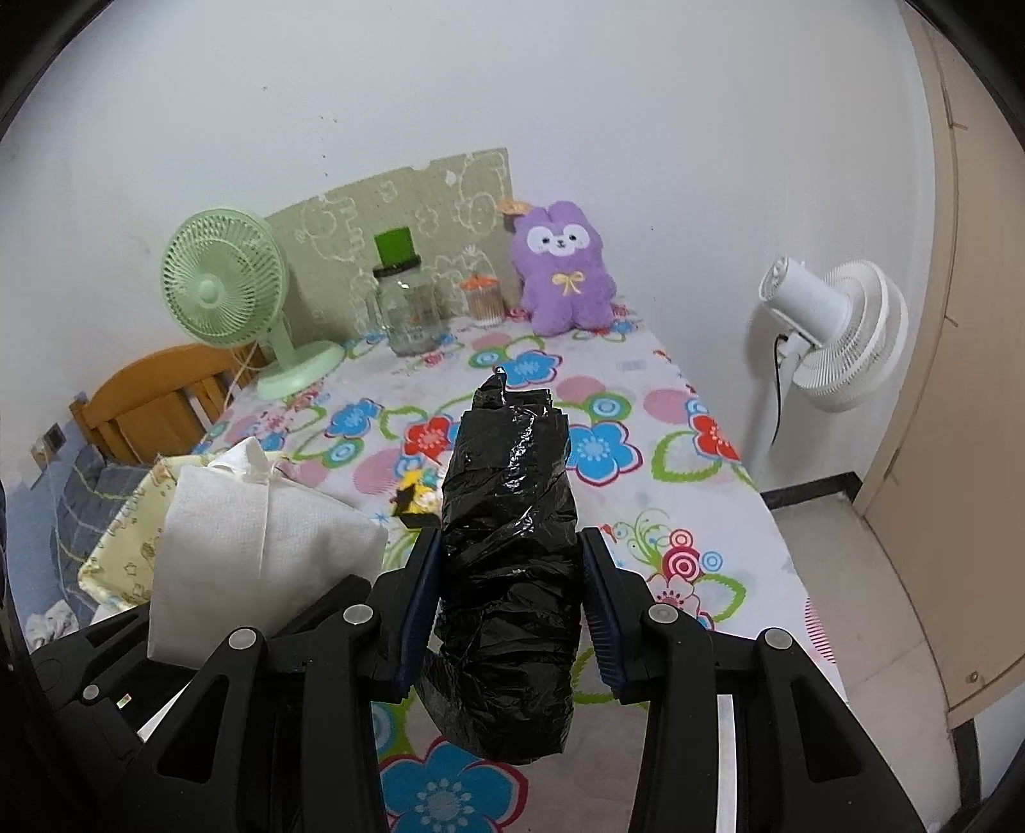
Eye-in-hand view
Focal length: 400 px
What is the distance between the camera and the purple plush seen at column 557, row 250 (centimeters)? 50.3 cm
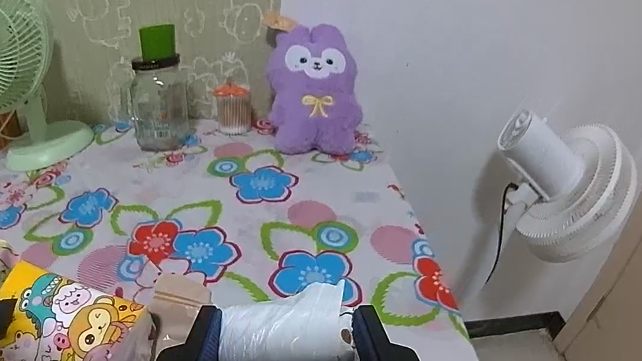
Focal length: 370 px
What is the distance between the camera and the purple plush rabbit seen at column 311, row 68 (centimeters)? 49.5 cm
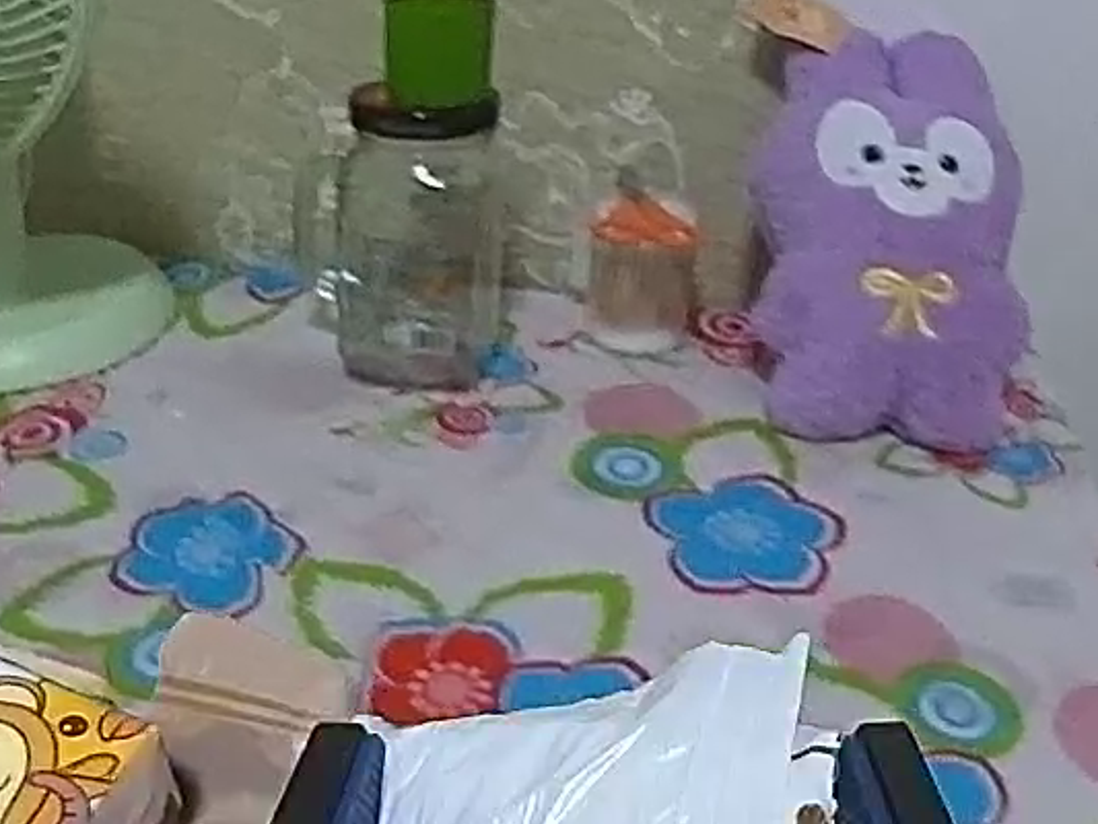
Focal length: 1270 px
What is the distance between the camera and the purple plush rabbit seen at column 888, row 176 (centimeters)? 58.9 cm
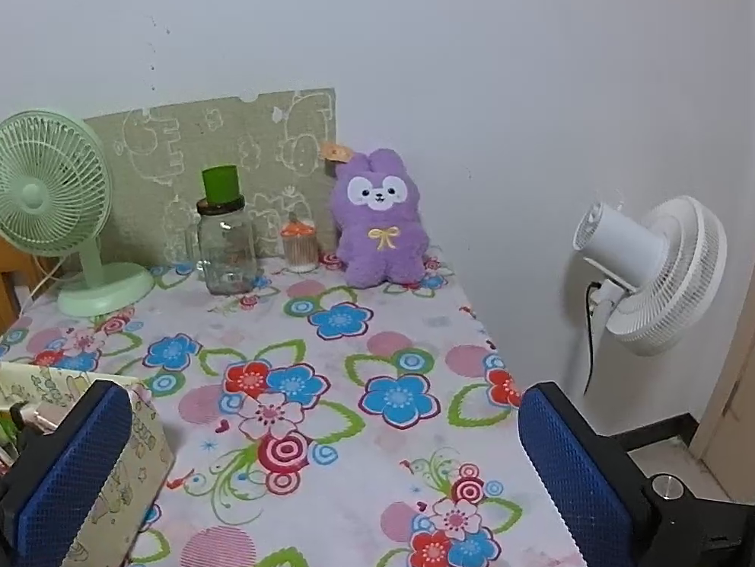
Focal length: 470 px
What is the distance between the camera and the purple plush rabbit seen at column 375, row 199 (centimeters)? 68.6 cm
